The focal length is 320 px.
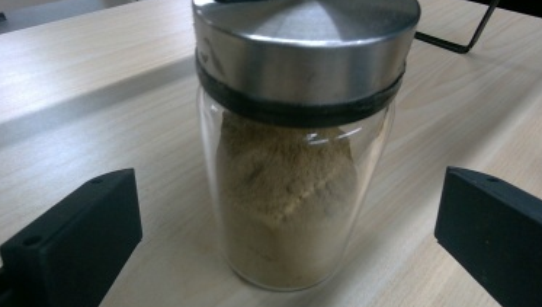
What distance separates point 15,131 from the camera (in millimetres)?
258

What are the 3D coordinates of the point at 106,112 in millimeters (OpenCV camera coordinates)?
(-150, -37, 283)

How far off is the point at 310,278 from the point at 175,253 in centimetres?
8.0

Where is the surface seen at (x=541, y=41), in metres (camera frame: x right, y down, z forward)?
(0.351, -0.146, 0.419)

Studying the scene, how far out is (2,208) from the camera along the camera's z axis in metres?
0.202

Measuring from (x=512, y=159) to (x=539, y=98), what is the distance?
11.8 centimetres

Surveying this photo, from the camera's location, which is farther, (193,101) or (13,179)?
(193,101)

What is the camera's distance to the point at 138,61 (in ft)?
1.161

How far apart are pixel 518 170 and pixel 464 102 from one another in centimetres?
9.1

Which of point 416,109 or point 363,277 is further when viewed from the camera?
point 416,109

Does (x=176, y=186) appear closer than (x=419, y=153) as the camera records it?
Yes

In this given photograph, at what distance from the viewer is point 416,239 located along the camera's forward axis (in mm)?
197

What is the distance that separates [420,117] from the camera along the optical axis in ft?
0.953

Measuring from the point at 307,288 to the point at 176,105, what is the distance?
202 mm

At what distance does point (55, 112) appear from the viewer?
0.918ft

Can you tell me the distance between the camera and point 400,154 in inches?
9.92

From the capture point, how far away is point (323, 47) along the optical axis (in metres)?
0.084

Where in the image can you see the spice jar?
(295,138)
